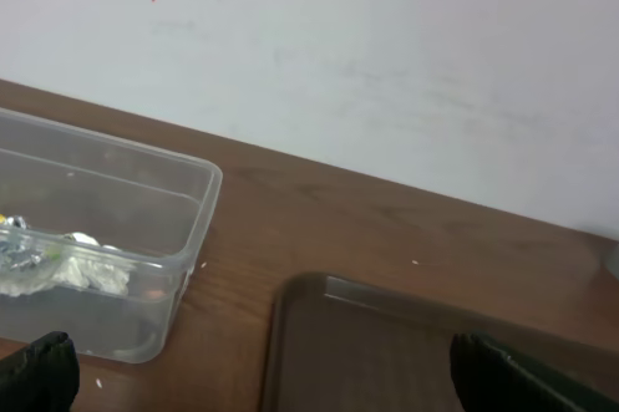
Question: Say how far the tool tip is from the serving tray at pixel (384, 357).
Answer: 26.2 cm

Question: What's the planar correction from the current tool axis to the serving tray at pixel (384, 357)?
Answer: 9.8 cm right / 17.6 cm down

